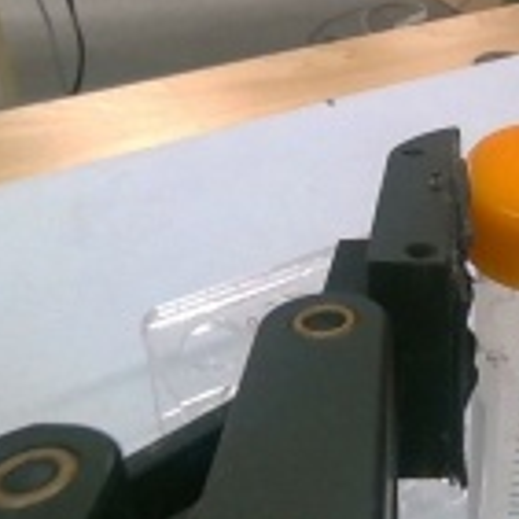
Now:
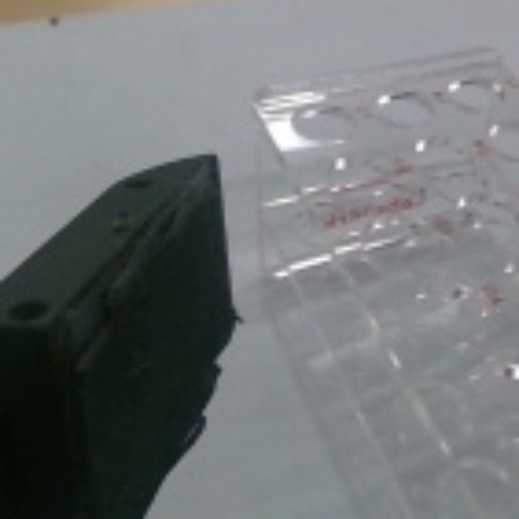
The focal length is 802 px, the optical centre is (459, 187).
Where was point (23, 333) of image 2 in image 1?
on the gripper
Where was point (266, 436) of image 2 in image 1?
out of view
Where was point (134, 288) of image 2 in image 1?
on the gripper
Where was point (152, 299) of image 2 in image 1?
on the gripper
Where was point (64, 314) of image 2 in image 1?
on the gripper
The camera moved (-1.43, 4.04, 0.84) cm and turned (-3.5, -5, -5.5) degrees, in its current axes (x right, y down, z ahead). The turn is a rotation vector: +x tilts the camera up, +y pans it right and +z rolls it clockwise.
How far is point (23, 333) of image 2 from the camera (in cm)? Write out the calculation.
In image 1: it moves with the camera, so can't triangulate
Depth by eye ≈ 6.1 cm
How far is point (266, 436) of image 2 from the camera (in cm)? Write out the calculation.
In image 1: out of view, so can't triangulate
Depth by eye ≈ 22.1 cm
